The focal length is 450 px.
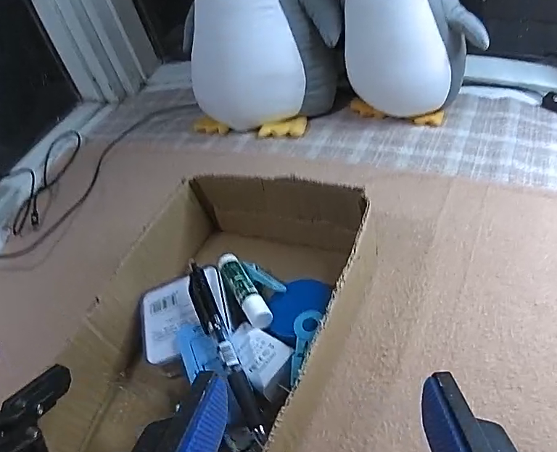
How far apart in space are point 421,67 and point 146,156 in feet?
1.18

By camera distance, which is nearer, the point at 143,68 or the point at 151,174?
the point at 151,174

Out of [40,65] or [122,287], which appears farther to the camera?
[40,65]

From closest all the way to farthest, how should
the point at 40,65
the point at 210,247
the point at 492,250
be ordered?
the point at 492,250, the point at 210,247, the point at 40,65

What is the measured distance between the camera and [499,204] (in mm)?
340

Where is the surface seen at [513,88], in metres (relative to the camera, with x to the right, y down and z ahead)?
(0.266, -0.166, 0.450)

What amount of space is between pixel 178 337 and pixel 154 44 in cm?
60.4

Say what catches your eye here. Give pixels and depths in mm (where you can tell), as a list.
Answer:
- black pen (216, 321): 288 mm
- glue stick (245, 289): 309 mm
- cardboard box (311, 403)

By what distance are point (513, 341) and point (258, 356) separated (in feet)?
0.55

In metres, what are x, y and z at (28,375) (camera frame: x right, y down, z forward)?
(-0.242, 0.135, 0.362)

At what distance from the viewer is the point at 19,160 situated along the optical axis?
0.66 m

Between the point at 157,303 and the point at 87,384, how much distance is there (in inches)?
3.30

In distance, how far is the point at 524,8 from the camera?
405mm

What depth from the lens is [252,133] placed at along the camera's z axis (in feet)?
1.73

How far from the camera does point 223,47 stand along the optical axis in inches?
18.24

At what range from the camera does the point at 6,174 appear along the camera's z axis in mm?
634

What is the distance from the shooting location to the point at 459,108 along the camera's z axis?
45.4cm

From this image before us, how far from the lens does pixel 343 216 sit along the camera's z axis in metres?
0.33
